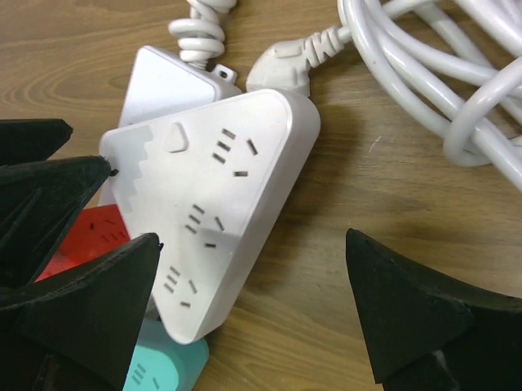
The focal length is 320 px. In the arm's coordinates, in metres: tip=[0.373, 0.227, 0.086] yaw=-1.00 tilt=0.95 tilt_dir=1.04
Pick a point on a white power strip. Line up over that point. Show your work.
White power strip: at (205, 179)
Where the gripper would land: (259, 236)
Error right in the picture ≈ -0.024 m
Error up in the picture ≈ 0.027 m
Picture right, in the arm's axes = (cos(yaw), sin(yaw)) = (cos(-1.00), sin(-1.00)) = (0.540, -0.841)
Picture up, in the arm's axes = (-sin(yaw), cos(yaw)) = (0.841, 0.540)
Move = error right * picture right + error up * picture up = -0.024 * (0.540, -0.841) + 0.027 * (0.841, 0.540) = (0.010, 0.035) m
Target = tip + move = (0.373, 0.227) + (0.010, 0.035) = (0.383, 0.262) m
Distance to move = sqrt(0.010^2 + 0.035^2) = 0.036 m
Lined up before moving (within 0.02 m)? 0.036 >= 0.02, so no
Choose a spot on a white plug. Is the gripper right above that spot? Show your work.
White plug: at (167, 85)
Where the gripper would land: (259, 236)
Error right in the picture ≈ -0.078 m
Error up in the picture ≈ 0.088 m
Picture right, in the arm's axes = (cos(yaw), sin(yaw)) = (cos(-1.00), sin(-1.00)) = (0.540, -0.841)
Picture up, in the arm's axes = (-sin(yaw), cos(yaw)) = (0.841, 0.540)
Move = error right * picture right + error up * picture up = -0.078 * (0.540, -0.841) + 0.088 * (0.841, 0.540) = (0.032, 0.113) m
Target = tip + move = (0.373, 0.227) + (0.032, 0.113) = (0.405, 0.340) m
Distance to move = sqrt(0.032^2 + 0.113^2) = 0.117 m
Lined up (within 0.02 m)? 0.117 >= 0.02, so no
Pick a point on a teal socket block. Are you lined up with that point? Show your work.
Teal socket block: at (164, 366)
Where the gripper would land: (259, 236)
Error right in the picture ≈ -0.068 m
Error up in the picture ≈ -0.086 m
Picture right, in the arm's axes = (cos(yaw), sin(yaw)) = (cos(-1.00), sin(-1.00)) = (0.540, -0.841)
Picture up, in the arm's axes = (-sin(yaw), cos(yaw)) = (0.841, 0.540)
Move = error right * picture right + error up * picture up = -0.068 * (0.540, -0.841) + (-0.086) * (0.841, 0.540) = (-0.109, 0.011) m
Target = tip + move = (0.373, 0.227) + (-0.109, 0.011) = (0.264, 0.238) m
Distance to move = sqrt((-0.109)^2 + 0.011^2) = 0.110 m
Lined up (within 0.02 m)? 0.110 >= 0.02, so no
